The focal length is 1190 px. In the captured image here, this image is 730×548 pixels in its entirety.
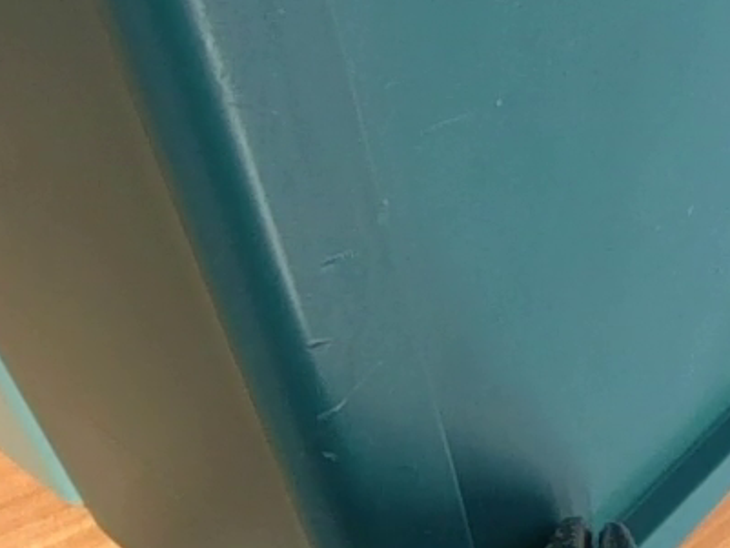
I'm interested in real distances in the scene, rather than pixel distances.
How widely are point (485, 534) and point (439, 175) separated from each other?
0.142 feet

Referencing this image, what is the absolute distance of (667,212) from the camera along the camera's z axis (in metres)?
0.14

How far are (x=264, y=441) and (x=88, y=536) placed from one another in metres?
0.21

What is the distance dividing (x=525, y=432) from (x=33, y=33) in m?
0.06

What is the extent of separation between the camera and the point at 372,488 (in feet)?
0.37

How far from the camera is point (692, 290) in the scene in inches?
5.76

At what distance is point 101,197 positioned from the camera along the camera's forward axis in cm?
10.5

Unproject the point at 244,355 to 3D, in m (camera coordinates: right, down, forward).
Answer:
(-0.009, 0.007, 0.101)

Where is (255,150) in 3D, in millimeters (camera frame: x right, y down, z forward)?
(-8, -9, 92)

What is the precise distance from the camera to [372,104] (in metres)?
0.10

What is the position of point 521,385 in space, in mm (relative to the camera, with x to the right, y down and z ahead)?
(17, 12, 127)

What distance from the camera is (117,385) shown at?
0.13 m

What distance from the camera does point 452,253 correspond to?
113 millimetres

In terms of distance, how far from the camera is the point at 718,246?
0.15 metres

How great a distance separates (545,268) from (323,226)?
3.3 centimetres

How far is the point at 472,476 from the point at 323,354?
30mm

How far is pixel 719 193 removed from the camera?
14.3 centimetres
